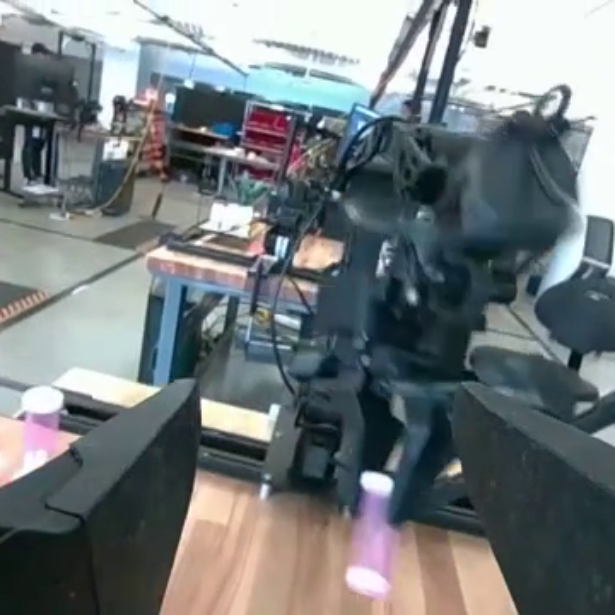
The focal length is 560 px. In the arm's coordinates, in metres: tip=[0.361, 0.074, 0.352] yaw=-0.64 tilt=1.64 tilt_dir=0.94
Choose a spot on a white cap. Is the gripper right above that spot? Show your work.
White cap: pixel (41, 400)
Spot straight below the gripper: below the image
Gap right in the image ~ -0.162 m
Gap up in the image ~ 0.266 m
Image right, in the arm's axes = (cos(yaw), sin(yaw)) = (cos(-0.64), sin(-0.64)) = (0.802, -0.597)
Image up, in the arm's axes = (-sin(yaw), cos(yaw)) = (0.597, 0.802)
Move = gap right * image right + gap up * image up = -0.162 * (0.802, -0.597) + 0.266 * (0.597, 0.802) = (0.029, 0.310) m
New position = tip + move = (0.361, 0.074) + (0.029, 0.310) = (0.390, 0.384) m
Length of the move = sqrt(0.029**2 + 0.310**2) = 0.311 m
Lined up (within 0.02 m)? 0.311 >= 0.02, so no
